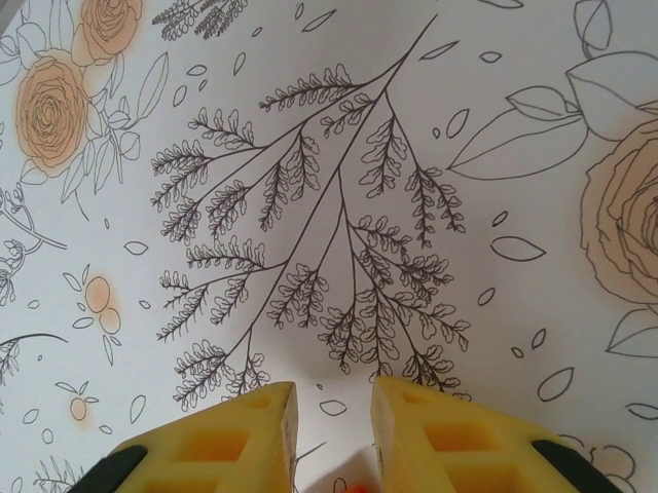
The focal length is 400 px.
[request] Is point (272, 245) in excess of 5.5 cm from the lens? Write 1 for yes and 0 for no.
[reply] 1
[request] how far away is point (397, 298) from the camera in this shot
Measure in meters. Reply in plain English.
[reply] The estimated depth of point (397, 298) from the camera is 0.091 m.
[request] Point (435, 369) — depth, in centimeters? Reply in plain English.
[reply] Point (435, 369) appears at a camera distance of 8.8 cm.
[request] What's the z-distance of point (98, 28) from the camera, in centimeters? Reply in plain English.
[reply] Looking through the camera, point (98, 28) is about 12.6 cm away.
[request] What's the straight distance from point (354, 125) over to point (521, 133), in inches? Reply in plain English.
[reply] Point (354, 125) and point (521, 133) sit about 1.4 in from each other.
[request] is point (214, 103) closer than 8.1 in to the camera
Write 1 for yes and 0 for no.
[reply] 1
